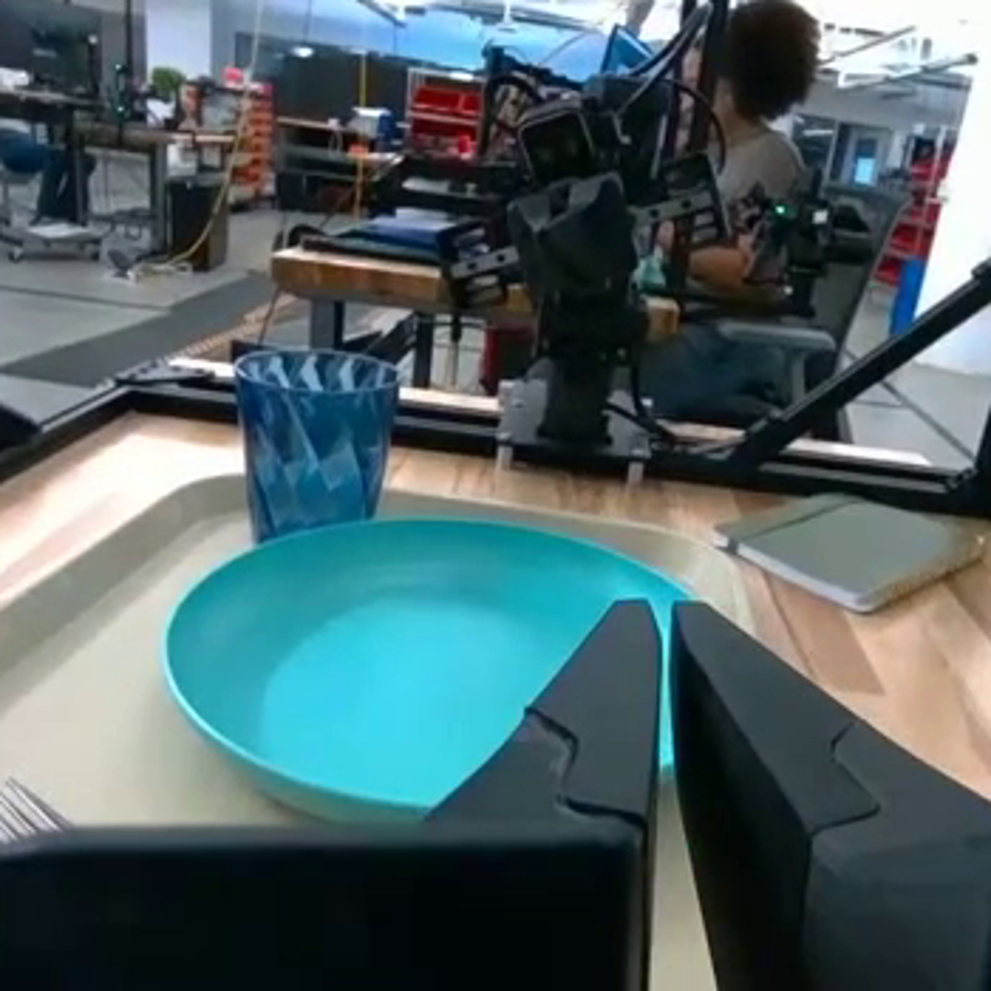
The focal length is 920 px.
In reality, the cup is 7.6cm wide.
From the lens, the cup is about 47.5cm away.
